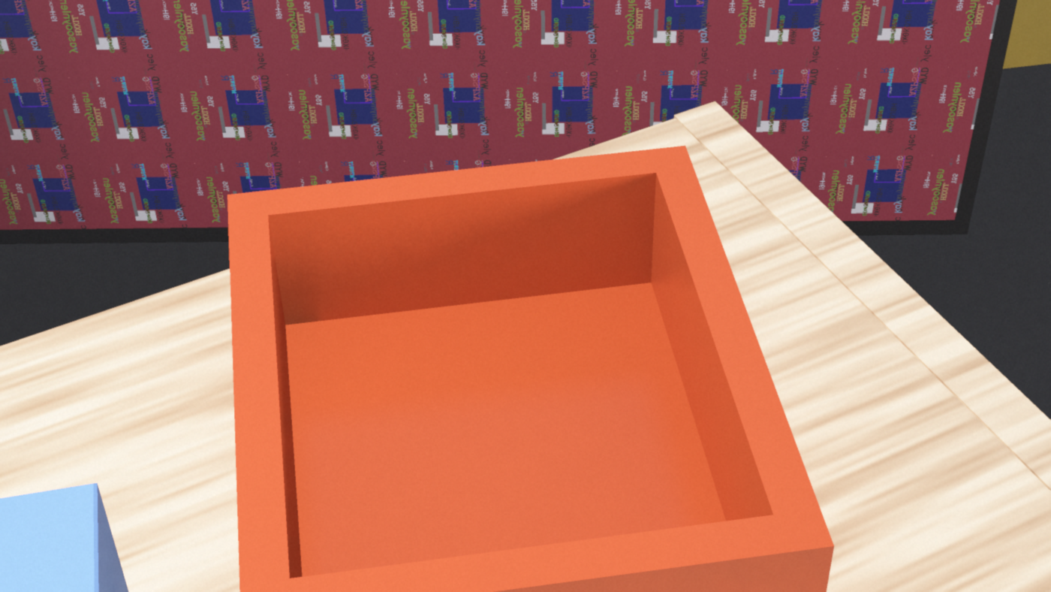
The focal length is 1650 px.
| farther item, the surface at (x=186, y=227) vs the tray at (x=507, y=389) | surface at (x=186, y=227) |
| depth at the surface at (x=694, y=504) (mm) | 272 |
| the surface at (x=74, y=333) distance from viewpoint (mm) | 309 |
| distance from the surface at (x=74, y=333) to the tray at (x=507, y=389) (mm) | 84 |
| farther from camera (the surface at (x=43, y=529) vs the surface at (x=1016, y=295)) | surface at (x=1016, y=295) |
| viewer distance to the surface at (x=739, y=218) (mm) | 331 |
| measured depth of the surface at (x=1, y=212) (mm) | 915 |
